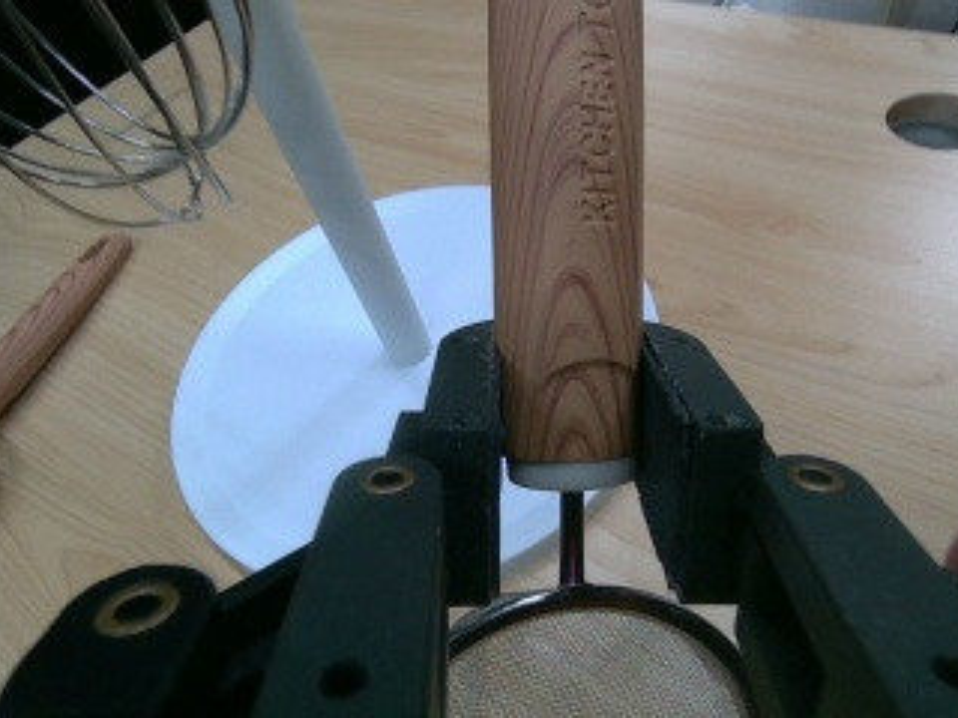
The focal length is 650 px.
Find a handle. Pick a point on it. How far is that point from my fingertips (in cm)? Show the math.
Where the fingertips would meet: at (579, 396), depth ≈ 11.2 cm
Handle: at (570, 225), depth ≈ 9.2 cm
Forward = object depth − fingertip depth = 9.2 − 11.2 = -2.0 cm
Right of the fingertips ≈ -0.3 cm
Down from the fingertips ≈ -2.5 cm
Total distance = √(forward² + right² + down²) = √((-2.0)² + (-0.3)² + (-2.5)²) = 3.2 cm
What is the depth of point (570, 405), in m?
0.10
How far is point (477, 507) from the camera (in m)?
0.08
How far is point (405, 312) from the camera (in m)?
0.25
